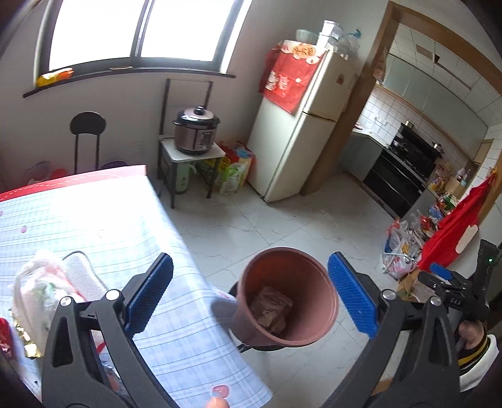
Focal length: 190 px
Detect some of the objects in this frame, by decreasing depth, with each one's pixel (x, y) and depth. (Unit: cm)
- white plastic bag: [231, 183], 158.4 cm
- white plastic bag: [395, 261], 146.1 cm
- white refrigerator: [286, 147], 139.2 cm
- red cloth: [294, 66], 112.7 cm
- electric pressure cooker: [194, 132], 105.6 cm
- brown plastic bucket: [292, 272], 51.2 cm

